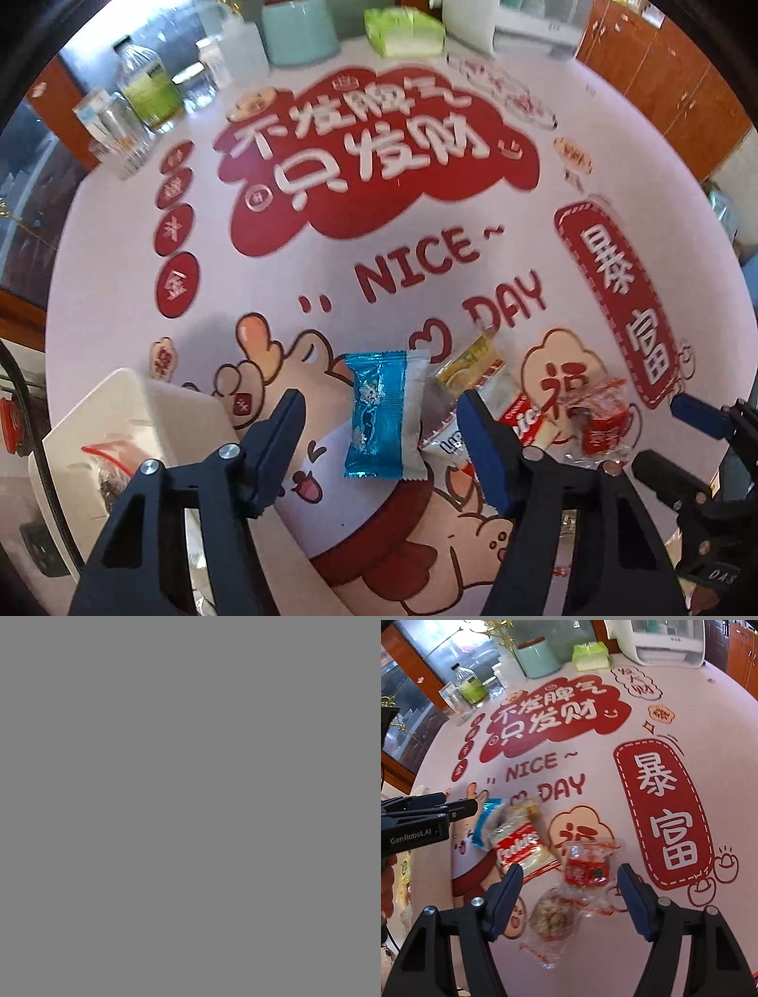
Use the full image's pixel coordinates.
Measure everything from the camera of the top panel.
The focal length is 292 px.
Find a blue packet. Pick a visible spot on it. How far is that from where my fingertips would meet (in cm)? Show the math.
Where the fingertips would meet: at (376, 397), depth ≈ 13.1 cm
Blue packet: at (379, 417), depth ≈ 15.3 cm
Ahead = object depth - fingertip depth = 15.3 - 13.1 = 2.2 cm
Right of the fingertips ≈ 0.2 cm
Down from the fingertips ≈ 1.8 cm
Straight-line distance = √(ahead² + right² + down²) = √(2.2² + 0.2² + 1.8²) = 2.8 cm
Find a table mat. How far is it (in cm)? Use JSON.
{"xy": [332, 285], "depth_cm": 19.8}
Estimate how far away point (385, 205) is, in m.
0.215
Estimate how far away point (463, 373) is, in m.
0.161
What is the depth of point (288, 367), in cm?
18.4
